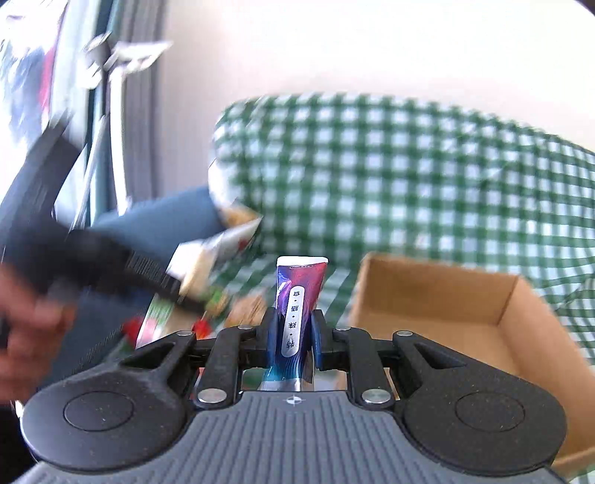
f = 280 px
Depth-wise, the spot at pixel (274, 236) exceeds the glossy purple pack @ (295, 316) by 557 mm.
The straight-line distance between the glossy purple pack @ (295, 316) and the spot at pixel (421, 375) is 64 mm.
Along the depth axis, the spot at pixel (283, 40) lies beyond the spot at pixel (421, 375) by 657 mm.
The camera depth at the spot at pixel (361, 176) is 628 mm.
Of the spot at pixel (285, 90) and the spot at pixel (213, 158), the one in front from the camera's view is the spot at pixel (213, 158).
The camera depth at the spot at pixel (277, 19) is 694 mm.
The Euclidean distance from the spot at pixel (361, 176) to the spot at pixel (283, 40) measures 554 mm.
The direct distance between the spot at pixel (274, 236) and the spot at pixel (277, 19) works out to 741 mm.
